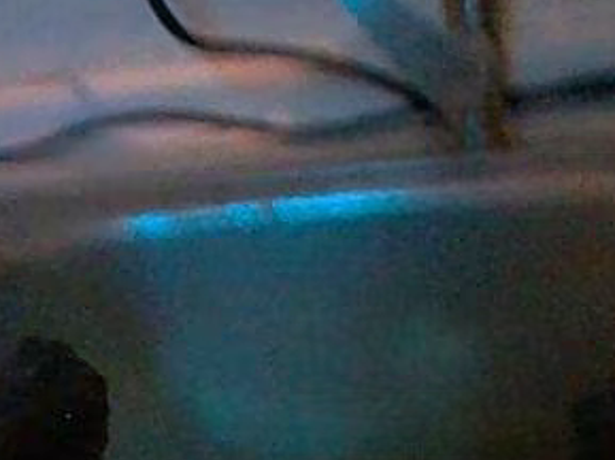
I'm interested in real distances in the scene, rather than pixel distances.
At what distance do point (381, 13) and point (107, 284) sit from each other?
0.161 m

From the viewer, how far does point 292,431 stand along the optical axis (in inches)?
15.53

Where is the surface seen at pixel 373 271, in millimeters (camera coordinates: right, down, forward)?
(28, 18, 365)

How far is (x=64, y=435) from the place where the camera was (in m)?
0.087

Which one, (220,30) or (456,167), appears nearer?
(456,167)

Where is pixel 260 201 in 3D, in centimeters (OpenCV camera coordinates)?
(-2.0, -1.1, 36.9)

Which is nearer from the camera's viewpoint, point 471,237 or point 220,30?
point 471,237

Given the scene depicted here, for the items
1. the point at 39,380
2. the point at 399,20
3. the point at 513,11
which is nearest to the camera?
the point at 39,380

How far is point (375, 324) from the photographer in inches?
14.65

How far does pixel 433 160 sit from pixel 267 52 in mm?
108

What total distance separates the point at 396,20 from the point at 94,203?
15.8 centimetres

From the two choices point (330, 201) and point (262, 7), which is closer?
point (330, 201)

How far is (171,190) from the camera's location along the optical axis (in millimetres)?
399

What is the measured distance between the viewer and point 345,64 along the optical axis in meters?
0.425

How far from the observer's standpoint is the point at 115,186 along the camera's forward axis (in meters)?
0.414

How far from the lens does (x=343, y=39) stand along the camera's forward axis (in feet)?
1.393

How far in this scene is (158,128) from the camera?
451 mm

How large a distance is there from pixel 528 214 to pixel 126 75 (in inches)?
8.82

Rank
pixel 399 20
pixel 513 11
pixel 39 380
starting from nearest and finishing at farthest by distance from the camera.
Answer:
pixel 39 380
pixel 399 20
pixel 513 11

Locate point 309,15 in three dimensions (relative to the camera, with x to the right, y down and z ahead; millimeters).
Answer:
(1, -101, 423)

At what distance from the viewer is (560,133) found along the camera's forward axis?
39.2 centimetres

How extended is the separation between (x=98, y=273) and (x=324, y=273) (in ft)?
0.323

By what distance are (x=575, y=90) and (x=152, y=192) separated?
204 mm
